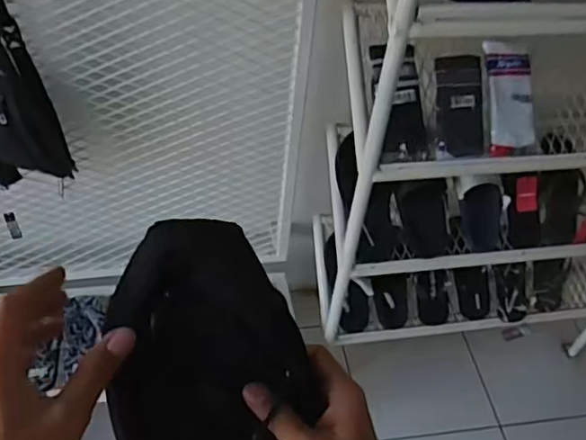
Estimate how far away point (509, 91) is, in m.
1.08
